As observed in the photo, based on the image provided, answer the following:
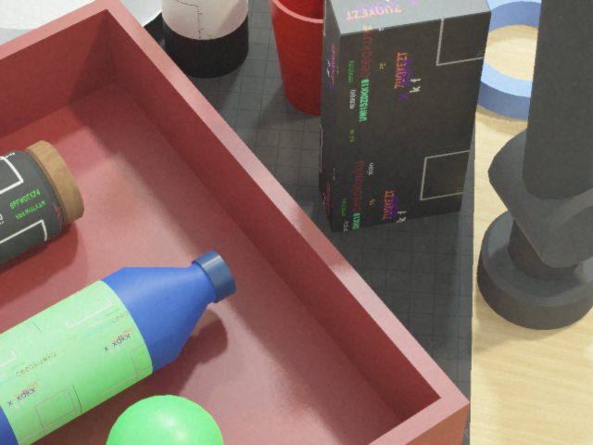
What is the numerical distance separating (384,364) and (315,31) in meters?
0.224

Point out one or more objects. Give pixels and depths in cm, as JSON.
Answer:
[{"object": "jar", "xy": [35, 197], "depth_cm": 90.7}]

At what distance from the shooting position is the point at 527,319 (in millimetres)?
906

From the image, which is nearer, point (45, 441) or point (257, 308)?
point (45, 441)

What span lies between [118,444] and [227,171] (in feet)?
0.666

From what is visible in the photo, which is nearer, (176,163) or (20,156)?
(20,156)

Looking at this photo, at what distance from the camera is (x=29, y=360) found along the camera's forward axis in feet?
2.711

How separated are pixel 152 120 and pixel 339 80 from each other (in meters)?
0.209

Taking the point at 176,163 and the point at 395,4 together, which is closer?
the point at 395,4

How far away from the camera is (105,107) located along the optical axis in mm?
1019

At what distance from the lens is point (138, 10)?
3.457 feet

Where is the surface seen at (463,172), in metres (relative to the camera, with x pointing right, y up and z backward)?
(0.107, 0.032, -0.936)

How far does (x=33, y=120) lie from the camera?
1.009 meters

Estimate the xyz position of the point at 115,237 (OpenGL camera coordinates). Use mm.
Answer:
(-118, -10, -954)

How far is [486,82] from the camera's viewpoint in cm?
100.6

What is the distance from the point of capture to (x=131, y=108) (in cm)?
101.8

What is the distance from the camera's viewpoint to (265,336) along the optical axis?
91.0 centimetres

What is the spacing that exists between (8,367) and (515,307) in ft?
1.008
